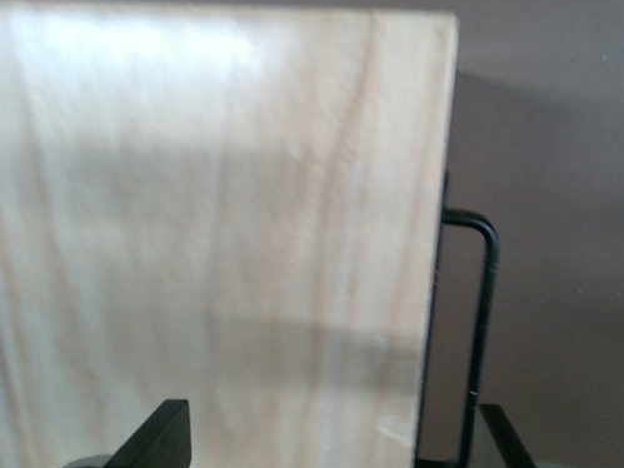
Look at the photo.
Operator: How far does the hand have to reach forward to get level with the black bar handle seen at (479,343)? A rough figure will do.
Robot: 10 cm.
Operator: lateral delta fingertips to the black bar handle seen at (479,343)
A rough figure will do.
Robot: 7 cm right.
